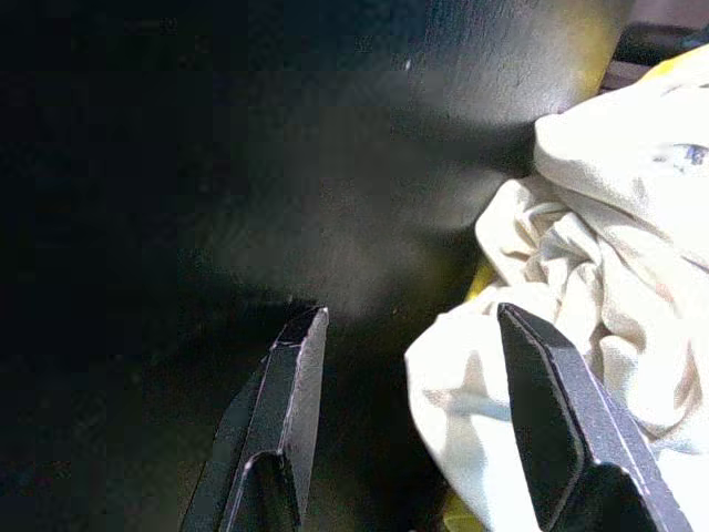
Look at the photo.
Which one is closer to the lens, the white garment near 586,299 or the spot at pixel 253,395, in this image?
spot at pixel 253,395
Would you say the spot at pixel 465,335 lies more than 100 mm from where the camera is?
yes
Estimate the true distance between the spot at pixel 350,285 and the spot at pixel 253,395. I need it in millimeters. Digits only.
59
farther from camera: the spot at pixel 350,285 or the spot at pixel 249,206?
spot at pixel 350,285
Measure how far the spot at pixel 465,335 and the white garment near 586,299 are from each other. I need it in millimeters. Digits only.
41
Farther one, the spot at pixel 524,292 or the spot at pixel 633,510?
spot at pixel 524,292
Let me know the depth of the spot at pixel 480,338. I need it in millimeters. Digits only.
147
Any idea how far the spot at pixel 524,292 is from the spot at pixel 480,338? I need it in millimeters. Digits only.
29
